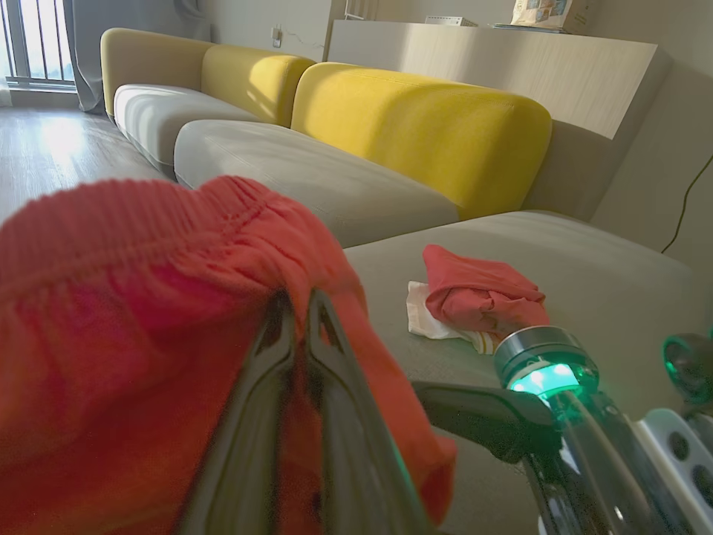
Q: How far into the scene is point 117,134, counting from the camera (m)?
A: Roughly 2.24 m.
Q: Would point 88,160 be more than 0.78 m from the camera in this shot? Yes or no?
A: Yes.
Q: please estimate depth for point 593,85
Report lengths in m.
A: The depth is 1.21 m.
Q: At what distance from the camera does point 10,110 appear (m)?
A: 2.31 m, roughly.
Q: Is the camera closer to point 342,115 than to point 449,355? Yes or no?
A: No.
